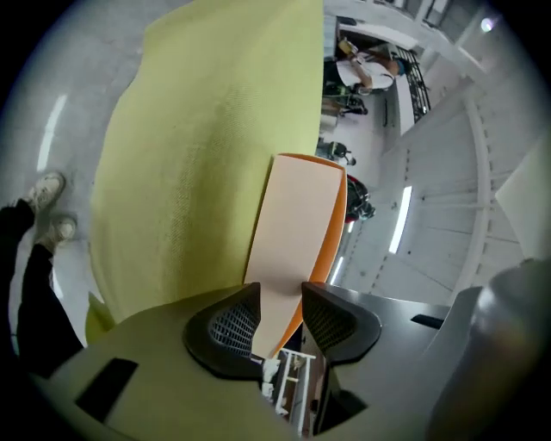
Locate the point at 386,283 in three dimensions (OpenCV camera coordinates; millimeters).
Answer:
(2174, 1316, 2040)

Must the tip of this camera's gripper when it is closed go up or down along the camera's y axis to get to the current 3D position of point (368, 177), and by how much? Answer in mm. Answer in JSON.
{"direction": "up", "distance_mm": 1304}

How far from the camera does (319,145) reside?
3052 mm

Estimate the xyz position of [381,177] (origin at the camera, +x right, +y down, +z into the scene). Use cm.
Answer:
(313.8, -126.1, 327.5)

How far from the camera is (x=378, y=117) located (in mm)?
2937

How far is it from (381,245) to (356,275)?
1283mm

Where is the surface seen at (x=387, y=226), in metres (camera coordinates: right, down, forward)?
(2.616, 0.168, 2.597)

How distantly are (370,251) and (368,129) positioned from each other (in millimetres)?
3722

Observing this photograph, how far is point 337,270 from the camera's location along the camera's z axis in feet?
14.093

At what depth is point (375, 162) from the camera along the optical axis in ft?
10.725

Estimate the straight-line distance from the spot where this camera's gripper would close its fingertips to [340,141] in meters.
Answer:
4.476

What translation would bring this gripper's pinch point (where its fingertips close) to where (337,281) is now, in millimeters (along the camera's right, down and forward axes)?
(2180, 2257, 4221)

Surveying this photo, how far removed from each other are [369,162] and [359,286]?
3.629 m

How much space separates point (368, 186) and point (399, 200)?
1.305 metres

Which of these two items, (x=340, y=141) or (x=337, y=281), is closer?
(x=340, y=141)

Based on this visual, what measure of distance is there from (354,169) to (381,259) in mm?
2621

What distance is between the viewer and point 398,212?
230.4 centimetres

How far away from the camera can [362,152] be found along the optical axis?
3310mm

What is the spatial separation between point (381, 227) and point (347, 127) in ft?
10.360

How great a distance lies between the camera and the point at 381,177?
3298 mm

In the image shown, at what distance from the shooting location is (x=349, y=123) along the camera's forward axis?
3238 mm

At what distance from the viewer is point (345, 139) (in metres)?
3.350
